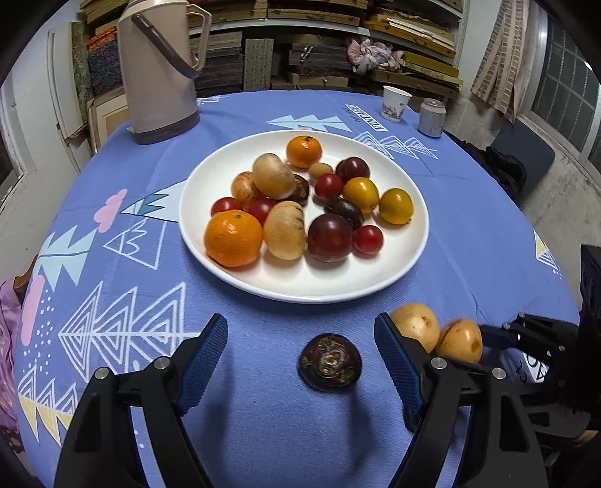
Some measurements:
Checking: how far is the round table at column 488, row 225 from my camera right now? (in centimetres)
about 27.1 centimetres
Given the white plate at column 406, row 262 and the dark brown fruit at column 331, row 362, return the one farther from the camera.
the white plate
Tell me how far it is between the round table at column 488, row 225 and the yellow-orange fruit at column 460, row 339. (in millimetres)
about 251 millimetres
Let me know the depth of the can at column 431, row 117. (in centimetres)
about 40.7 centimetres
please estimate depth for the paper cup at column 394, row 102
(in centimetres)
about 43.7 centimetres
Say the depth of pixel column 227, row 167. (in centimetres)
about 26.2 centimetres
